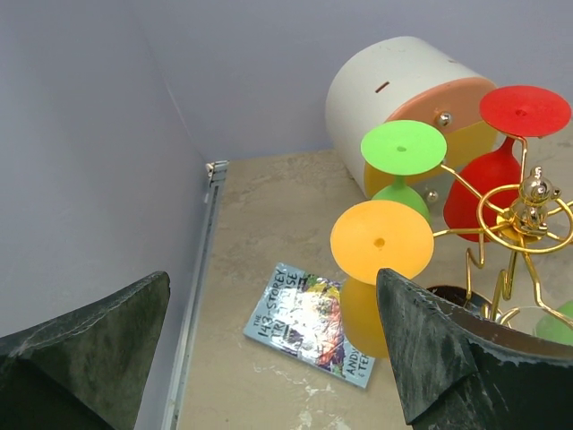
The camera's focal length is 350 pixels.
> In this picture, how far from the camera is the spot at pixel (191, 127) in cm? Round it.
77
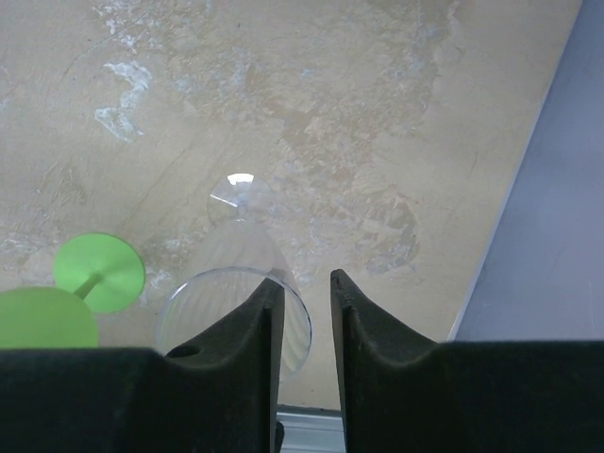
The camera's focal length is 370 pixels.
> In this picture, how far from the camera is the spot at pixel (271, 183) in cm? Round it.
32
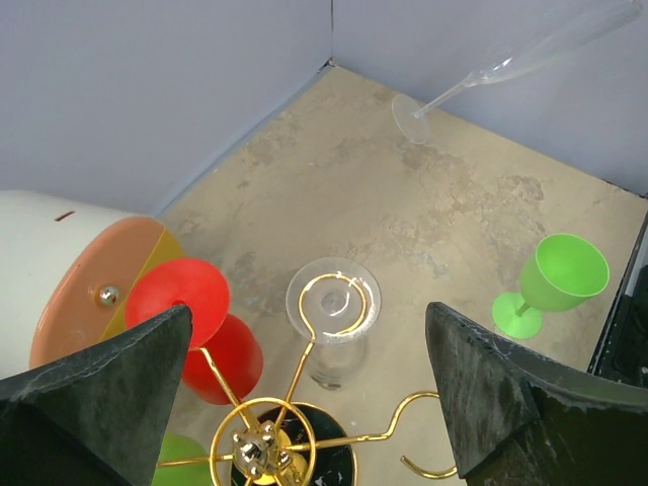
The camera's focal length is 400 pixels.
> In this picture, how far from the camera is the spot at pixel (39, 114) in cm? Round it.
48
